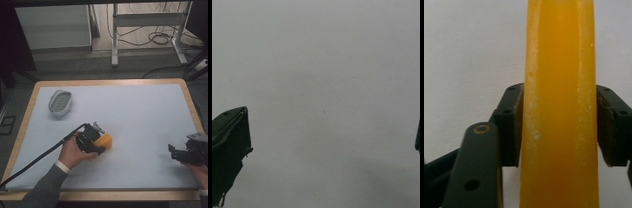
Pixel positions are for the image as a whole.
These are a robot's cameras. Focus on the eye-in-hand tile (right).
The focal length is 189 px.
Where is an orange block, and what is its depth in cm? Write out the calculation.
Location: (560, 104)
Endpoints: (524, 104), (596, 104)
Size in the image = 596 - 524 = 72 px
Physical size ≈ 3.3 cm
Depth = focal length · physical size / size in the image = 189 · 3.3 / 72 = 8.7 cm
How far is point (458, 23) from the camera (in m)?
0.152
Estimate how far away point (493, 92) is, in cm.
14.4
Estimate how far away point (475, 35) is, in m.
0.151
